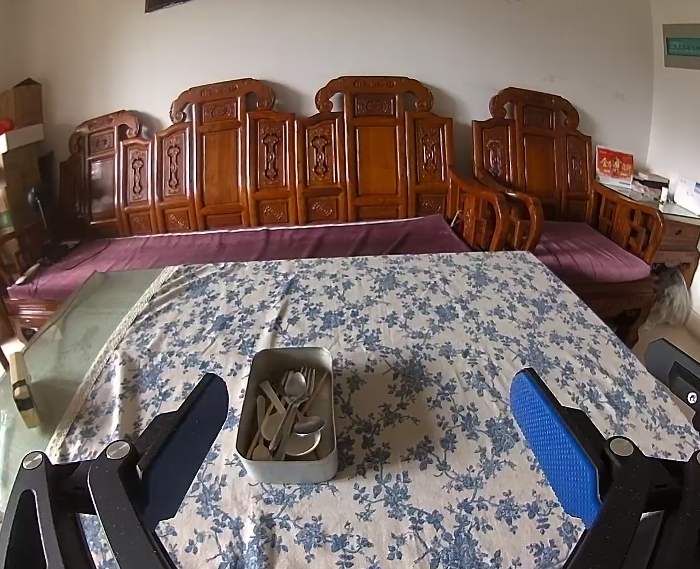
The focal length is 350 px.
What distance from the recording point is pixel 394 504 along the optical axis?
35.6 cm

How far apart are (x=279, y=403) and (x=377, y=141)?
4.204ft

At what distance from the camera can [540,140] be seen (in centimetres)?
144.1

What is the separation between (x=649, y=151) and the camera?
1.469 metres

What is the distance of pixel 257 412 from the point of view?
1.579ft

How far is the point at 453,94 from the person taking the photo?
142.0cm

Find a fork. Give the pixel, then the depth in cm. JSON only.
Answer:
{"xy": [292, 413], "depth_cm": 46.6}

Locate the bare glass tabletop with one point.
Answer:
(79, 338)

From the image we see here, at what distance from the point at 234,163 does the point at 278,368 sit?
1.215 m

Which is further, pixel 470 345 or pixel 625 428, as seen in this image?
pixel 470 345

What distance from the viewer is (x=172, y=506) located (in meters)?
0.070

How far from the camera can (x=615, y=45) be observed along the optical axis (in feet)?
3.965

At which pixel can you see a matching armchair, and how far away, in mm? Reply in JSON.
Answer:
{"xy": [560, 184], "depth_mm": 1495}

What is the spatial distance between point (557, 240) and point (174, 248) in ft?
5.199

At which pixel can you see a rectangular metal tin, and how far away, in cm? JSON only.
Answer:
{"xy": [288, 464], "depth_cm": 36.0}

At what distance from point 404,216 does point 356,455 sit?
4.153 feet

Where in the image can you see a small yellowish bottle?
[23,390]

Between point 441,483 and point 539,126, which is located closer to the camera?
point 441,483

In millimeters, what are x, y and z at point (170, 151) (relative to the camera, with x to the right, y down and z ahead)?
(-864, -624, 1444)

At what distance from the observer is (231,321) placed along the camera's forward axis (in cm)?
69.9

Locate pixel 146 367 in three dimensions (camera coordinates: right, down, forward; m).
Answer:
(-0.381, 0.156, 0.568)

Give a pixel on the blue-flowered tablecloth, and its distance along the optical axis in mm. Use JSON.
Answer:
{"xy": [428, 333], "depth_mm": 648}

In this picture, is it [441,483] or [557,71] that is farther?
[557,71]
